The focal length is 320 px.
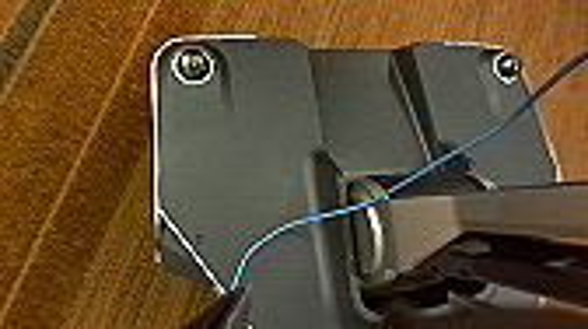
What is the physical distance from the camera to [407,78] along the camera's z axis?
0.548 meters

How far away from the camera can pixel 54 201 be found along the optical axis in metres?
0.626

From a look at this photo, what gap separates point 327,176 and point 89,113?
0.543m

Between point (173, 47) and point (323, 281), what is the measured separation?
1.222ft

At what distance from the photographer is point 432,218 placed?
12.52 inches

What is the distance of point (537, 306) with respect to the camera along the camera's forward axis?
0.470 metres

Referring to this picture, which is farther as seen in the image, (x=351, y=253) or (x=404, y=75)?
(x=404, y=75)

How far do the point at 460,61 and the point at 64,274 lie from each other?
83.9cm

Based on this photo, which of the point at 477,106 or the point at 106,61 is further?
the point at 106,61

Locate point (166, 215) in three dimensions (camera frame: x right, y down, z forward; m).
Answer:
(-0.154, 0.061, 0.384)

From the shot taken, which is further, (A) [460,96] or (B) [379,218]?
(A) [460,96]

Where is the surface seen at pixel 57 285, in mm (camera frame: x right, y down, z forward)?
(-455, 233, 611)

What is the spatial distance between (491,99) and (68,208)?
82.0cm

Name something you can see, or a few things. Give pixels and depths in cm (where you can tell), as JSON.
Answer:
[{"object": "thin blue cable", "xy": [421, 173]}, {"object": "wood floor", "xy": [78, 176], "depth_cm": 64.0}]

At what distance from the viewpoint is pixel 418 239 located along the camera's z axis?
1.080 feet

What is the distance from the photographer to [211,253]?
1.245ft

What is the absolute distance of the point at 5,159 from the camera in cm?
61.8

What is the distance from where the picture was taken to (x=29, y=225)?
0.614 m
